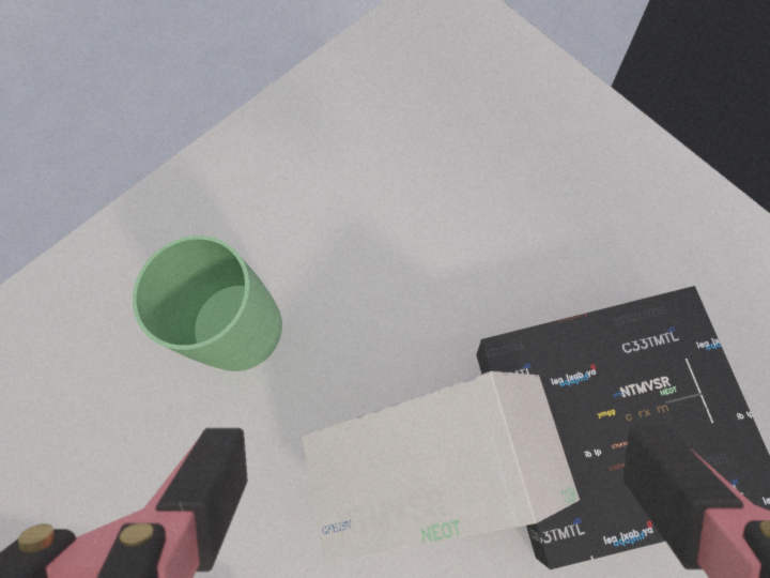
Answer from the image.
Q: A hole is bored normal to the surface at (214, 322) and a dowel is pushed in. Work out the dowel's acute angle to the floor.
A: Roughly 90°.
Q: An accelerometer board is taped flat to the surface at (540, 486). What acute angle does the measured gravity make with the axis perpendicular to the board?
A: Roughly 60°.
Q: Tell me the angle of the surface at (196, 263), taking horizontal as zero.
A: Roughly 89°.
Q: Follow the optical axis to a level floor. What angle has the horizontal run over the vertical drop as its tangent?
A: Roughly 19°.
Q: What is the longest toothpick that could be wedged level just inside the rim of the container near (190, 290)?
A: Roughly 45mm.
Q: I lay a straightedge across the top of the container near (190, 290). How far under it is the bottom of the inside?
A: Roughly 55mm.
